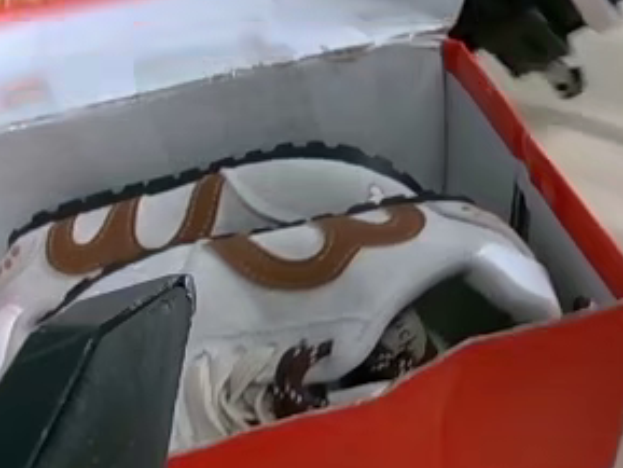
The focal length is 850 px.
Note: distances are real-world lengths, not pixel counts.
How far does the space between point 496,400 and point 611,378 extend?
3.4 centimetres

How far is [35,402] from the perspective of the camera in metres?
0.07

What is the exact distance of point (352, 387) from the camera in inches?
8.81

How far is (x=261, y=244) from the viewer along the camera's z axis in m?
0.24

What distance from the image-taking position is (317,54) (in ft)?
0.99

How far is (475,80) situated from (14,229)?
0.548 ft

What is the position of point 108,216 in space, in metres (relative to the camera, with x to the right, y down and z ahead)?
(-0.065, -0.005, 0.284)

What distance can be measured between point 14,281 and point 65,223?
25mm

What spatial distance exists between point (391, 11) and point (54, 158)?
0.13 meters

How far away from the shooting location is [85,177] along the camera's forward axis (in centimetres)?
30.6

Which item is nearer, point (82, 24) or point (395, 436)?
point (395, 436)

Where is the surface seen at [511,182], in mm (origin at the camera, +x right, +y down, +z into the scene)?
(65, -17, 274)

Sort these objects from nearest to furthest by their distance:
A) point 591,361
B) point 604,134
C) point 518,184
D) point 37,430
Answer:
point 37,430, point 591,361, point 518,184, point 604,134

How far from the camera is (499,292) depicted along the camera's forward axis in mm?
231

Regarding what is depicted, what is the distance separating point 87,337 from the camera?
7.8 cm

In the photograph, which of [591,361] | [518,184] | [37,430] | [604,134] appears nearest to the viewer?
[37,430]

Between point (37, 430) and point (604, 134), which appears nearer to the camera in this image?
point (37, 430)

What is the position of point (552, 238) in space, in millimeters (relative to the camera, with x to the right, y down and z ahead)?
(73, 1, 252)

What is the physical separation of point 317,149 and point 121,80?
72 millimetres

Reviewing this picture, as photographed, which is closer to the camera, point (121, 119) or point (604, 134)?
point (121, 119)

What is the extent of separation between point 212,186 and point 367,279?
0.07 meters

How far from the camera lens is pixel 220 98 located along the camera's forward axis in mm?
301

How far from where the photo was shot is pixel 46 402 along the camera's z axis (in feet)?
0.23
